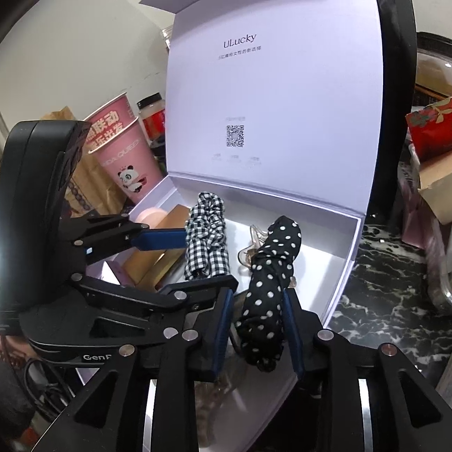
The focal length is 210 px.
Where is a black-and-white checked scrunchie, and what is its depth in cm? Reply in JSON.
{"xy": [206, 239], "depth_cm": 16.9}
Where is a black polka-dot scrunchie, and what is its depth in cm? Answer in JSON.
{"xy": [258, 325], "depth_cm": 10.1}
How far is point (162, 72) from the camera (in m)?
0.343
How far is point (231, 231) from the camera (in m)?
0.231
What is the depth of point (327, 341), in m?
0.070
